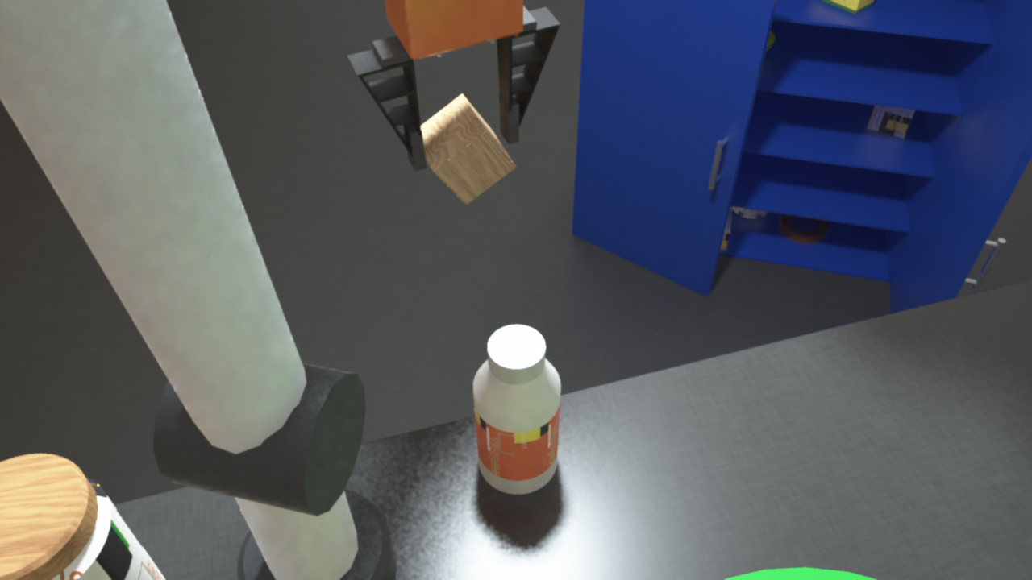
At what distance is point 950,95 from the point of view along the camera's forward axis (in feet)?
4.99

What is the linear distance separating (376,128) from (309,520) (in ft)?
6.38

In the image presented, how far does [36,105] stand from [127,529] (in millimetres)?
236

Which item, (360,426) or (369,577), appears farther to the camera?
(369,577)

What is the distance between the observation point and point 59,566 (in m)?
0.32

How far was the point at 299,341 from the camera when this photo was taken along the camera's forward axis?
1679 millimetres

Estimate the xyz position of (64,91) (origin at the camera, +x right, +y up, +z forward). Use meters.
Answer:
(-0.106, 0.047, 0.192)

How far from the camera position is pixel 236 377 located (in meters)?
0.28

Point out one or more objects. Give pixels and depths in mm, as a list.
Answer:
- block [464,150]: 547 mm

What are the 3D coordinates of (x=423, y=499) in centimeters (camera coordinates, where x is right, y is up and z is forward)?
(-5.4, -12.3, 48.2)

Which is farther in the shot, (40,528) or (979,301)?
(979,301)

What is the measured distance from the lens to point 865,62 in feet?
5.27

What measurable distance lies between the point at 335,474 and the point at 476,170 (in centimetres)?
27.6

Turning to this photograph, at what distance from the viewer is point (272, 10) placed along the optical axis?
2696 mm

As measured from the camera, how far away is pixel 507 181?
6.706 ft

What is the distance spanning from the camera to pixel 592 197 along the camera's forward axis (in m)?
1.78

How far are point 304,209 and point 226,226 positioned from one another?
5.866 ft

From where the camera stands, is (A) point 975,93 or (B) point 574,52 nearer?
(A) point 975,93
